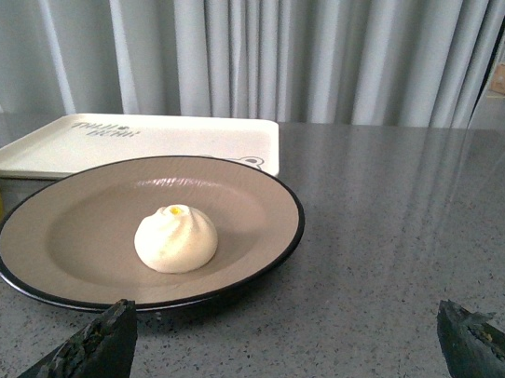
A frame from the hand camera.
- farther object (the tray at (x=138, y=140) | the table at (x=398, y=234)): tray
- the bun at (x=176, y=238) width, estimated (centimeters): 5.8
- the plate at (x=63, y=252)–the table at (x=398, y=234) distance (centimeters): 29.2
